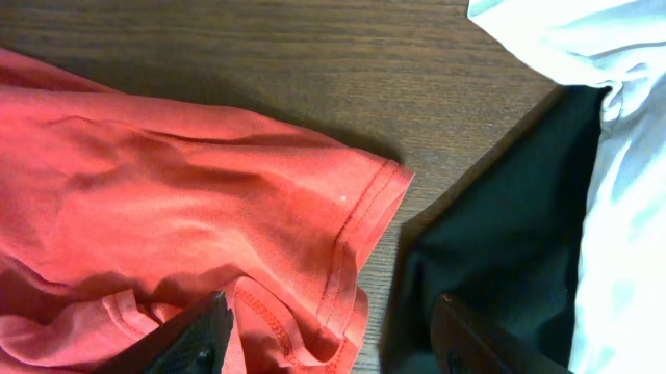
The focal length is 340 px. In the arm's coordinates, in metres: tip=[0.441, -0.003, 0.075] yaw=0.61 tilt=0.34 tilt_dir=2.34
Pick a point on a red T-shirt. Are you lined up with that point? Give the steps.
Red T-shirt: at (174, 201)
Going straight down, the gripper lands at: (338, 242)
Error right in the picture ≈ -0.082 m
Error up in the picture ≈ 0.021 m
Picture right, in the arm's axes = (cos(yaw), sin(yaw)) = (cos(0.61), sin(0.61)) = (0.820, 0.573)
Picture up, in the arm's axes = (-sin(yaw), cos(yaw)) = (-0.573, 0.820)
Move = error right × picture right + error up × picture up = -0.082 × (0.820, 0.573) + 0.021 × (-0.573, 0.820) = (-0.079, -0.030) m
Target = tip + move = (0.441, -0.003) + (-0.079, -0.030) = (0.362, -0.033) m
Distance to move = √((-0.079)² + (-0.030)²) = 0.085 m
Lined up (within 0.02 m)? 0.085 ≥ 0.02, so no
